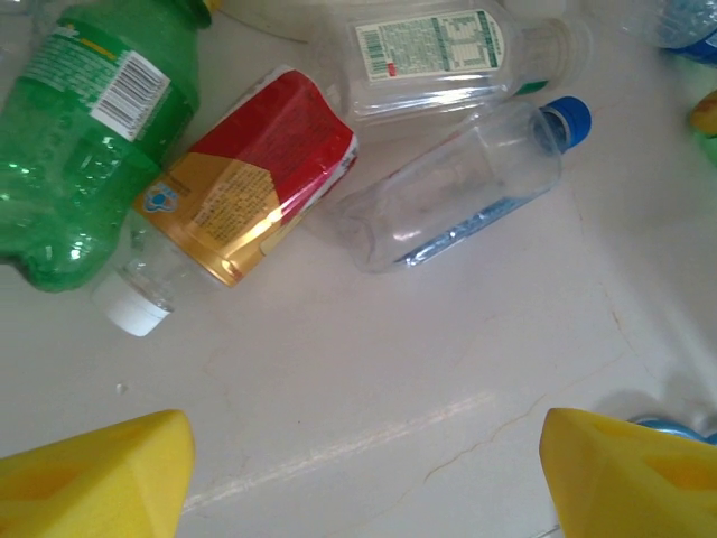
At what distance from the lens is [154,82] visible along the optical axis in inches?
6.91

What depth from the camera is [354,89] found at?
0.200 m

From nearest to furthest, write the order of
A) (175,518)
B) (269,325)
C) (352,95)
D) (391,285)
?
1. (175,518)
2. (352,95)
3. (269,325)
4. (391,285)

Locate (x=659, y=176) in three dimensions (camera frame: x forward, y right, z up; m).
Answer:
(0.323, 0.222, 0.068)

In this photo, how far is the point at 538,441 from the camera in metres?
0.283

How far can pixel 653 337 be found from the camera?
1.030 feet

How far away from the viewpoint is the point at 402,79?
0.204 metres

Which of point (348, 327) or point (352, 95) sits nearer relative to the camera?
point (352, 95)

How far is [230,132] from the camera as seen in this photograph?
0.182m

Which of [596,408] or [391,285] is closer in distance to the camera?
[391,285]

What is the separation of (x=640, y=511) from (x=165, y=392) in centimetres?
21.3

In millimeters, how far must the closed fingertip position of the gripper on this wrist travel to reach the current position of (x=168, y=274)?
124

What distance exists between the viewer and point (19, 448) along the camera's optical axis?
0.667ft

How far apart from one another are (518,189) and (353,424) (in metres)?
0.157

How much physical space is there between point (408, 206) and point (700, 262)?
0.267 m

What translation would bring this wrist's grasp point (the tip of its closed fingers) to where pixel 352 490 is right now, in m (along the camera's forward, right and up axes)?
(0.153, -0.005, -0.090)

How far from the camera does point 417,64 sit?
0.674 ft

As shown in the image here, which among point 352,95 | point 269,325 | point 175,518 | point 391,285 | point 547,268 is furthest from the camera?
point 547,268

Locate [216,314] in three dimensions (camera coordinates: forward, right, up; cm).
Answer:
(23.1, -7.5, -2.4)

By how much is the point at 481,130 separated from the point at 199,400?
0.201 m

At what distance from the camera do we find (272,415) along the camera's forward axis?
0.237 meters

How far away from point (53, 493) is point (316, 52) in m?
0.211

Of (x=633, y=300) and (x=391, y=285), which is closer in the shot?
(x=391, y=285)

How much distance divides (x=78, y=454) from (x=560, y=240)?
0.958 feet

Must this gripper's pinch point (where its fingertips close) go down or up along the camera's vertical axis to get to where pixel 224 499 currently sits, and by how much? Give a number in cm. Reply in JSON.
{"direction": "down", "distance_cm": 8.5}

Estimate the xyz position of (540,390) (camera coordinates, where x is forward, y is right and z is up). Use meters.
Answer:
(0.285, 0.118, -0.079)

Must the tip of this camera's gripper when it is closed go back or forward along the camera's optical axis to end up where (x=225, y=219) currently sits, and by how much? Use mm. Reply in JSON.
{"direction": "forward", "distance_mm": 86}
